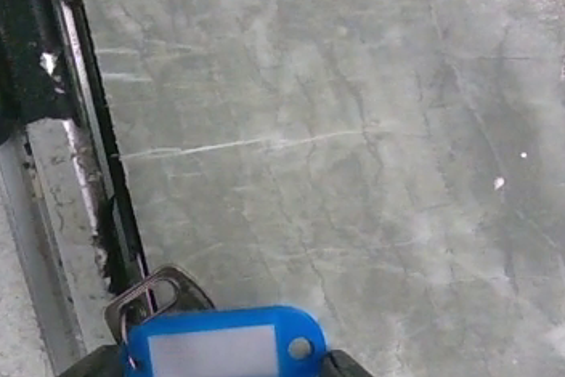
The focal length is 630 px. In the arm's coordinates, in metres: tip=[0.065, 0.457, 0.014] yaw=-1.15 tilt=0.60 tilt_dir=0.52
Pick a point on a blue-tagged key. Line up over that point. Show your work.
Blue-tagged key: pixel (196, 358)
Where the gripper would land: (233, 353)
Error right in the picture: about -0.009 m
Error up in the picture: about 0.000 m
Picture right, in the arm's axes = (cos(yaw), sin(yaw)) = (cos(-1.15), sin(-1.15)) = (0.408, -0.913)
Picture up, in the arm's axes = (-sin(yaw), cos(yaw)) = (0.913, 0.408)
Move = error right * picture right + error up * picture up = -0.009 * (0.408, -0.913) + 0.000 * (0.913, 0.408) = (-0.004, 0.008) m
Goal = tip + move = (0.065, 0.457) + (-0.004, 0.008) = (0.061, 0.465) m
Length of the move = sqrt((-0.004)^2 + 0.008^2) = 0.009 m
Lined up before the move (within 0.02 m)? 0.009 < 0.02, so yes
